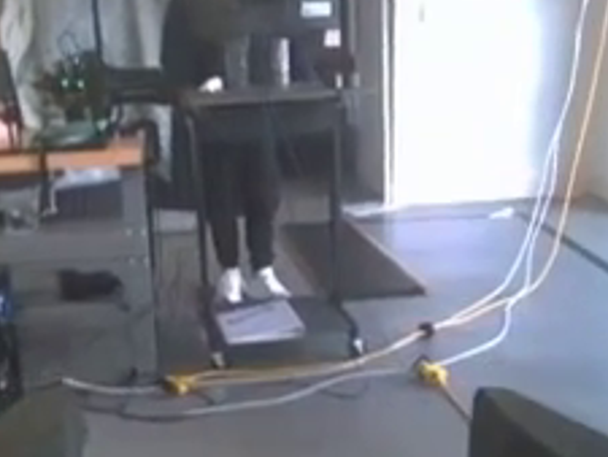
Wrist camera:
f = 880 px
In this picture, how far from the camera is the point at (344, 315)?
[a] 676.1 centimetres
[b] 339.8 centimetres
[b]
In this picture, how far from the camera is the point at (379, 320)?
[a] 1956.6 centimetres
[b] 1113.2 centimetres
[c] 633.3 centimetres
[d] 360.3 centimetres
[d]
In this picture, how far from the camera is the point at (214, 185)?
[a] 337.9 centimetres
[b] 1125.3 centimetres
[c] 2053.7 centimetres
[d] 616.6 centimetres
[a]
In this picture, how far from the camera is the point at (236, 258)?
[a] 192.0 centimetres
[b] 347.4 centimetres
[b]
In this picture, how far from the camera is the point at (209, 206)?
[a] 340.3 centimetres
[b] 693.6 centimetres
[a]
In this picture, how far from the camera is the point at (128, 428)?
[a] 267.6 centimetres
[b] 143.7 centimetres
[a]
